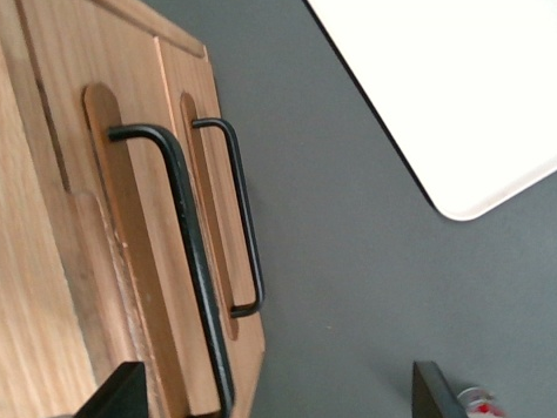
In this camera frame, is the bottom handle at x=246, y=216 above or below where the gripper is pointing, i.e. should it move up or down? up
What's the approach distance from the fingertips to the bottom handle at x=246, y=216? Round it. 21 centimetres
Could you tell me how far to the left or right the bottom handle at x=246, y=216 is from the fingers? Round it. left by 4 centimetres
